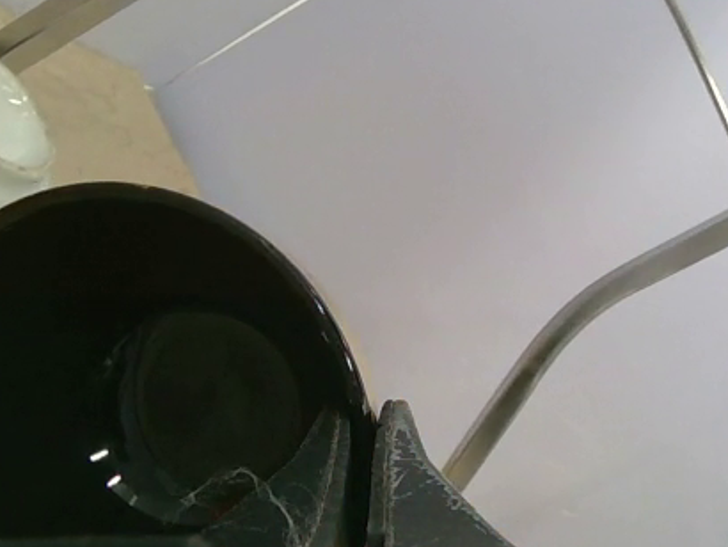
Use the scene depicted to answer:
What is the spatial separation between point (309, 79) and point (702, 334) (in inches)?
18.11

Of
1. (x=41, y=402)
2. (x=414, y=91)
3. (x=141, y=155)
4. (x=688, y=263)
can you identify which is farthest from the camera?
(x=414, y=91)

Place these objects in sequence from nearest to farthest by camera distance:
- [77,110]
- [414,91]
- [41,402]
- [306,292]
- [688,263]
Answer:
[306,292] < [41,402] < [688,263] < [77,110] < [414,91]

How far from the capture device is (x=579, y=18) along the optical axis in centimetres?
66.0

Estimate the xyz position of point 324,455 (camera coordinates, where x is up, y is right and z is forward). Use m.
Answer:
(-0.028, -0.006, 0.108)

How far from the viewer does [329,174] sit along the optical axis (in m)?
0.705

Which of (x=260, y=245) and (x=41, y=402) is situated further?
(x=41, y=402)

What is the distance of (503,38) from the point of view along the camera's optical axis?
2.211 ft

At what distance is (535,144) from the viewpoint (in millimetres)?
667

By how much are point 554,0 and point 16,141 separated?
1.888ft

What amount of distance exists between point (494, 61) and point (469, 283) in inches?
8.59

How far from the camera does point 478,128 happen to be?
2.222ft

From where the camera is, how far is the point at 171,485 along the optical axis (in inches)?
7.12

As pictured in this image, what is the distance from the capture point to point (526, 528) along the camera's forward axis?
66.4 centimetres

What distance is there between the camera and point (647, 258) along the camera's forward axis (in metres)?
0.255

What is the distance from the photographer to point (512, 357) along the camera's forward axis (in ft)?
2.193

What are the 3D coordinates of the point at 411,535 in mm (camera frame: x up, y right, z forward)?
(-30, 5, 77)

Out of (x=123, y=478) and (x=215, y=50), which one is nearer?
(x=123, y=478)

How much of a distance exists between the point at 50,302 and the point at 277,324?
0.174 ft

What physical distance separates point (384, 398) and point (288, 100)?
1.040ft

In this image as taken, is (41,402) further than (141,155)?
No

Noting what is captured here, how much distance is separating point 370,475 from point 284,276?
0.048m

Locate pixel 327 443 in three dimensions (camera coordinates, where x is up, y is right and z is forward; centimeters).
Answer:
(-2.8, -0.6, 11.3)
